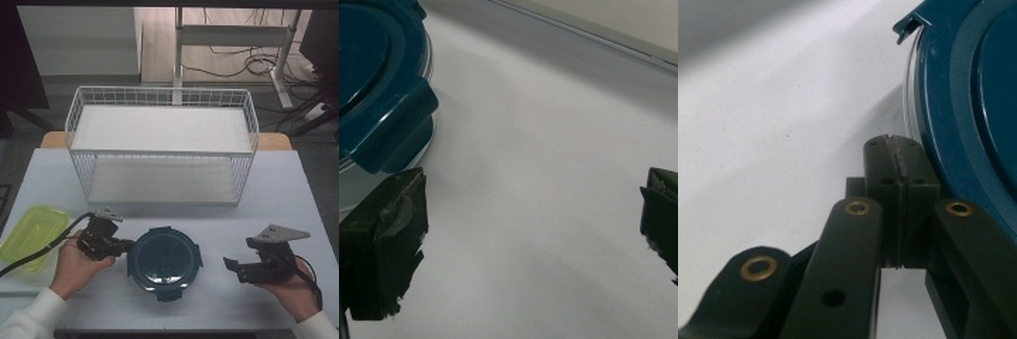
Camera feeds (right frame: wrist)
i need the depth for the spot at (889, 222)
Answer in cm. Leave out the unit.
8.6
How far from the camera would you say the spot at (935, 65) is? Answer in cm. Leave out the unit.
11.3
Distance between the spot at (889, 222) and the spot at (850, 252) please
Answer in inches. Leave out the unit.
1.0
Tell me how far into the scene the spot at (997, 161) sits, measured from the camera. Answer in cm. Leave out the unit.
10.7
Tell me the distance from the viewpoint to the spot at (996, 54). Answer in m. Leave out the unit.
0.120
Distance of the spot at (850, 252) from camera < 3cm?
no
